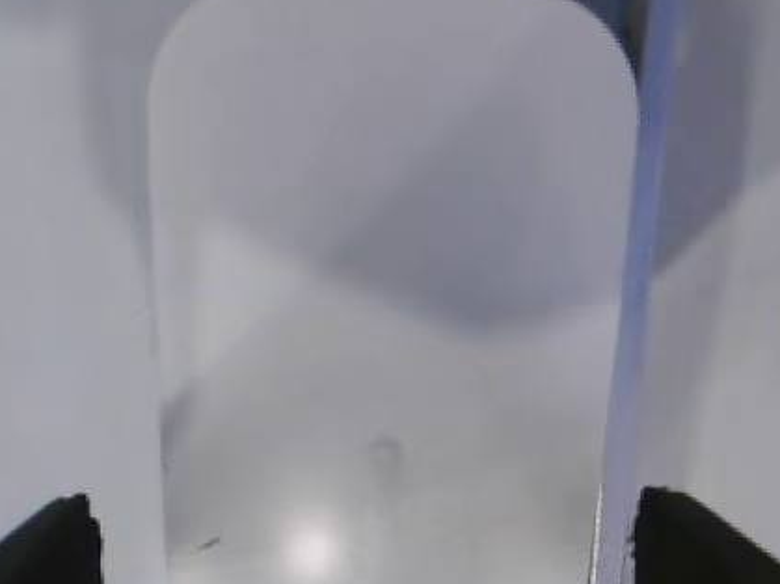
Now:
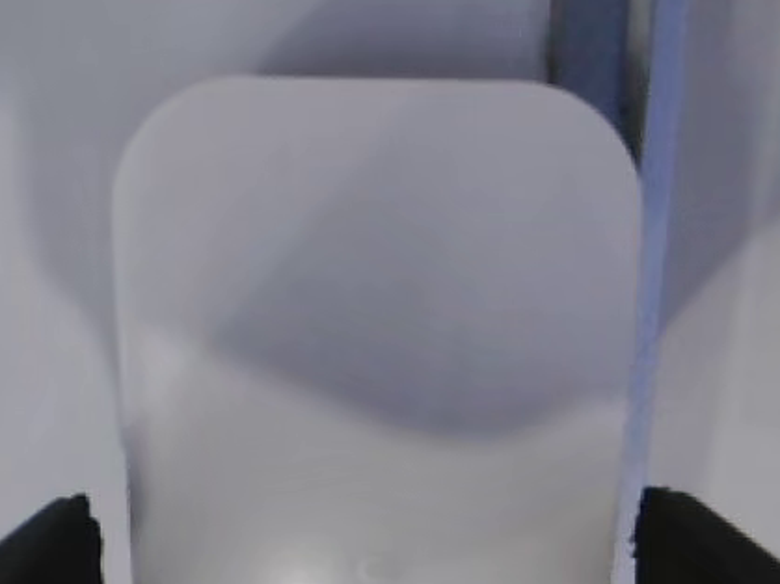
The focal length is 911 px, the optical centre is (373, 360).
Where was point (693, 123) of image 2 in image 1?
[693, 57]
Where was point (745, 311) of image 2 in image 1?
[740, 242]
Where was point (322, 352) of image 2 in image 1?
[338, 243]
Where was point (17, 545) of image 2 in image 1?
on the gripper
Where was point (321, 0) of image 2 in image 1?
out of view
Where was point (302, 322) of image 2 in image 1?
[320, 214]
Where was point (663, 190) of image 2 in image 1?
[664, 121]
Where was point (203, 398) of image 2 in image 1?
[227, 284]
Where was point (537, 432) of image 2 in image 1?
[535, 325]
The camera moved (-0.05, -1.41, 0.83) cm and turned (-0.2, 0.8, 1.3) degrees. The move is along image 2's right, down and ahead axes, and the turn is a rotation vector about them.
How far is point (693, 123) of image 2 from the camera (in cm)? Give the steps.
In image 1: (693, 57)
Lens distortion: small
Without the rotation = (693, 57) rotated by (0.2, -0.8, -1.3) degrees = (672, 48)
Disparity in y = 48 - 123 = -75 px
Pixels from centre = 48 - 360 = -312 px
Depth = (focal length · move down - pixels from centre · move ahead) / disparity = (911 · (-1.41) - (-312) · 0.83) / (-75) = (-1284.51 - (-258.96)) / (-75) = -1025.55 / (-75) = 13.7 cm
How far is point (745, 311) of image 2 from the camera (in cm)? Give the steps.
In image 1: (740, 242)
Lens distortion: small
Without the rotation = (740, 242) rotated by (0.2, -0.8, -1.3) degrees = (723, 231)
Disparity in y = 231 - 311 = -80 px
Pixels from centre = 231 - 360 = -129 px
Depth = (focal length · move down - pixels from centre · move ahead) / disparity = (911 · (-1.41) - (-129) · 0.83) / (-80) = (-1284.51 - (-107.07)) / (-80) = -1177.44 / (-80) = 14.7 cm
